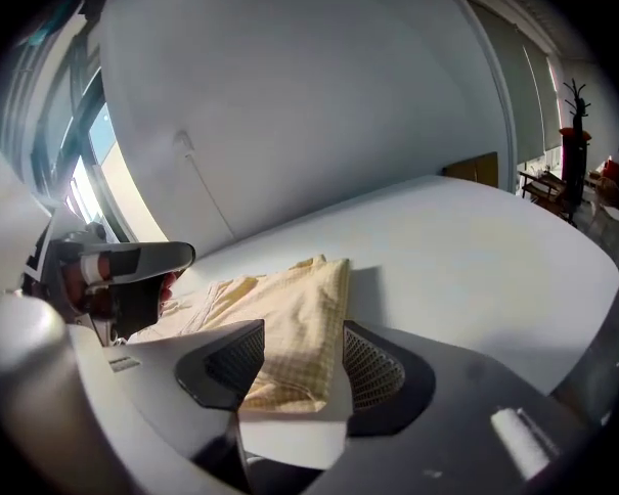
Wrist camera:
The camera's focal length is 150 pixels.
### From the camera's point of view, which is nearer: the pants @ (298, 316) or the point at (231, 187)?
the pants @ (298, 316)

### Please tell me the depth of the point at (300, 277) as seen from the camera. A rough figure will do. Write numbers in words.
twenty-three centimetres

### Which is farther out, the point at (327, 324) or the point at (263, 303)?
the point at (263, 303)

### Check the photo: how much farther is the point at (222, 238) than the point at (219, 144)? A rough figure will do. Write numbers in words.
twenty centimetres

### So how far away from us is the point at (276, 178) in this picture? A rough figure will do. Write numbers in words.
fifty-nine centimetres

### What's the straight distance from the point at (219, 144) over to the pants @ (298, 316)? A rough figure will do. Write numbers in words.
seventy centimetres

